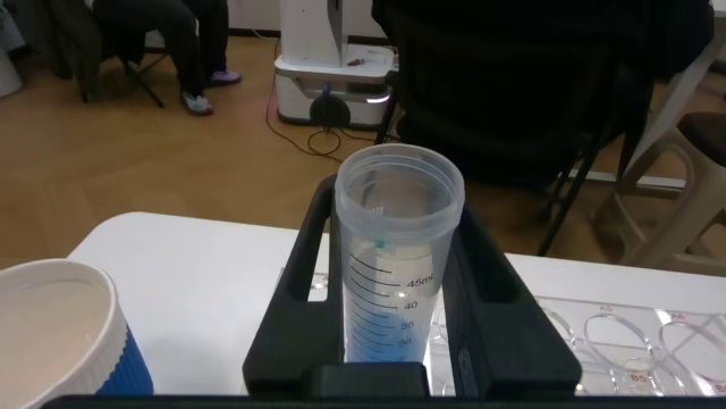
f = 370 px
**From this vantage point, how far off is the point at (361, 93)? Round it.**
175 centimeters

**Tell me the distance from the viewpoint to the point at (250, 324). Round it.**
25 centimeters

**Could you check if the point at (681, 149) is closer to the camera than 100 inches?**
yep

